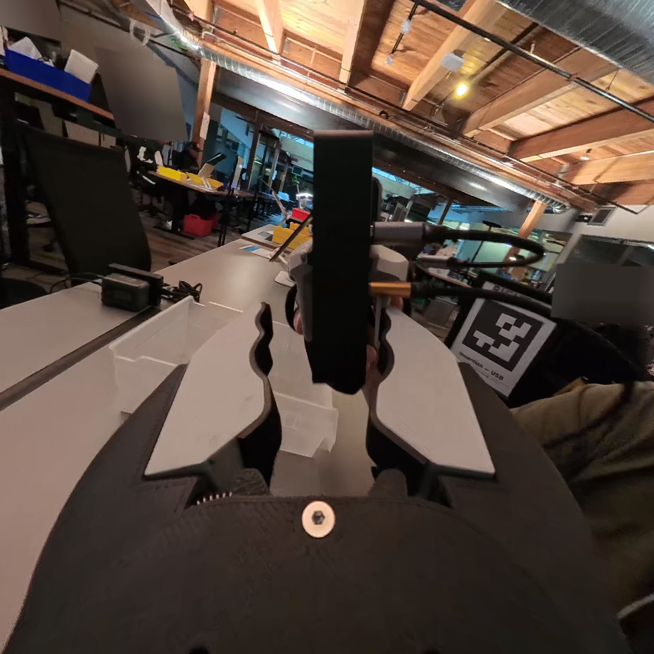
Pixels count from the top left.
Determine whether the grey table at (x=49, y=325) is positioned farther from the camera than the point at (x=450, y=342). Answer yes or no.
No.

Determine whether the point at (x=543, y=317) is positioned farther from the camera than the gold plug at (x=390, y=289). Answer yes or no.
Yes.

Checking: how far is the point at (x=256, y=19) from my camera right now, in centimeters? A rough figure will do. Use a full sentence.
The distance from the camera to the point at (x=256, y=19) is 459 cm.

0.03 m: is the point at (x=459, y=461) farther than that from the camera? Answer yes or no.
Yes.

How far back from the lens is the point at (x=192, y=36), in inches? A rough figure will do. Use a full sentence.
From the viewpoint of this photo, the point at (x=192, y=36) is 178 in away.

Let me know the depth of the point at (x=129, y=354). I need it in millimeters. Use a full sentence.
Looking through the camera, the point at (x=129, y=354) is about 352 mm away.

